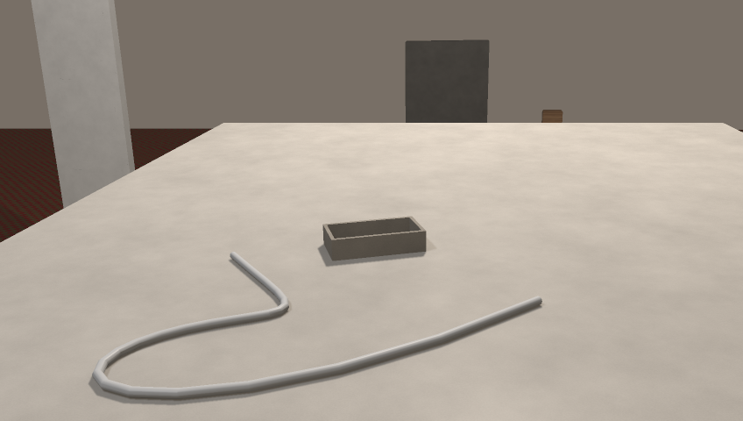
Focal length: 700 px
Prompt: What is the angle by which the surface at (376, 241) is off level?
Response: 90 deg

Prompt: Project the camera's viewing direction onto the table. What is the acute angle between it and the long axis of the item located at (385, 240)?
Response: 77 deg

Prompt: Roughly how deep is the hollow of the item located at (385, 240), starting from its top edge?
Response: 15 mm

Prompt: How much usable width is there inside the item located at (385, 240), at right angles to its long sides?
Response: 37 mm

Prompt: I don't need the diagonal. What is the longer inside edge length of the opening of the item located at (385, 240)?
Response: 73 mm

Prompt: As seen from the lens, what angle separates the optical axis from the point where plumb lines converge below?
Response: 73 deg

